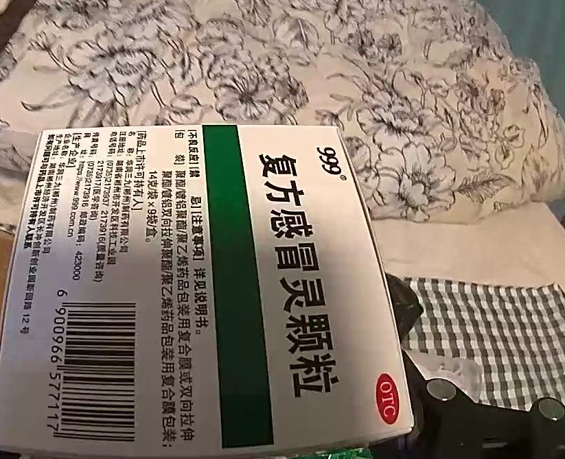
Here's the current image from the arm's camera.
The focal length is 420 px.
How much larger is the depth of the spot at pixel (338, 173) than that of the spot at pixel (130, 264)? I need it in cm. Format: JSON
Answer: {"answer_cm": 2.3}
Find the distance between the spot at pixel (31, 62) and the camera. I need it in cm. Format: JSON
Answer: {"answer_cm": 40.3}
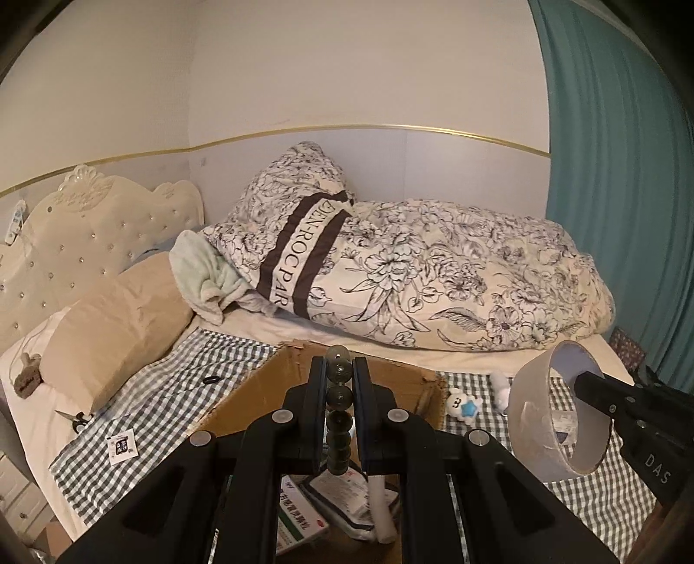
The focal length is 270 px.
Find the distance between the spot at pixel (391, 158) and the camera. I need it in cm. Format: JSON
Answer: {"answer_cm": 110.8}
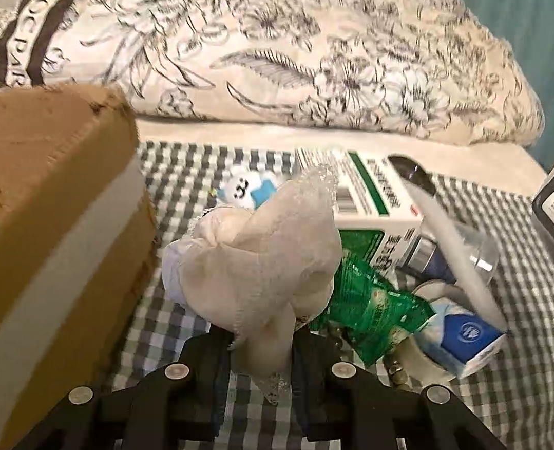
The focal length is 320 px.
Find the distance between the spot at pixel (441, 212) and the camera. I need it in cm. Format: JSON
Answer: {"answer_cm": 23.8}
